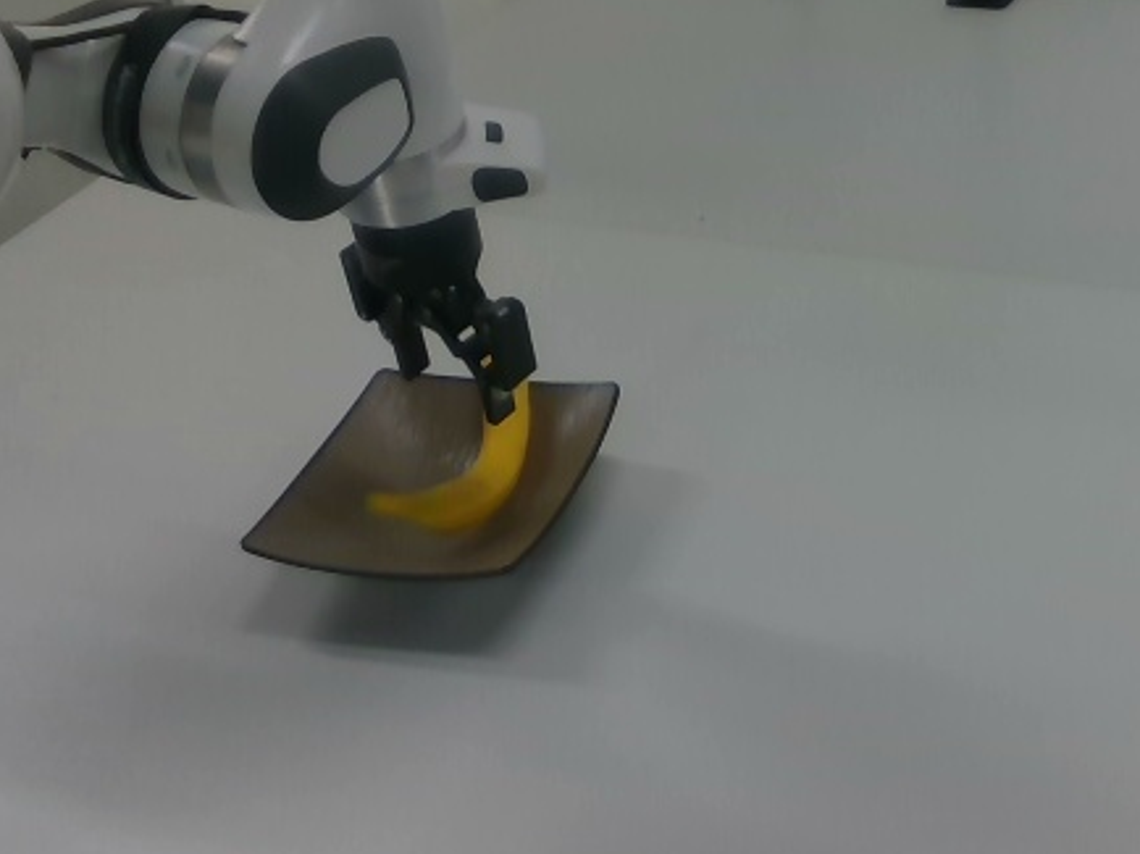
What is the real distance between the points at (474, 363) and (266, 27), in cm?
28.0
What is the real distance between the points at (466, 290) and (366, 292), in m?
0.102
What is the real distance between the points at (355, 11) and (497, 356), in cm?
24.9
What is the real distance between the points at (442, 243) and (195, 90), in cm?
19.6
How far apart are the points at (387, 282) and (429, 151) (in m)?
0.104
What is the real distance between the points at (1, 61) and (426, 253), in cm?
35.3
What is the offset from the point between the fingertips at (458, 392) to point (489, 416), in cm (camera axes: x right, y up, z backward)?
2.7, -1.4, 3.2
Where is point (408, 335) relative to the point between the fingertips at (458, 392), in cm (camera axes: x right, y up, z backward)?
-3.3, 3.9, 0.5
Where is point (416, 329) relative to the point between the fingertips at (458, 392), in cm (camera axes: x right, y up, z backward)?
-2.9, 4.3, 0.0
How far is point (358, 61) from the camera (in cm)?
83.3
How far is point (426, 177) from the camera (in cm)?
92.7
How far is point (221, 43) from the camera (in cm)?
82.3
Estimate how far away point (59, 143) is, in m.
0.823
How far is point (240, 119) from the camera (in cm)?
79.9
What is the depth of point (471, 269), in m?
0.996
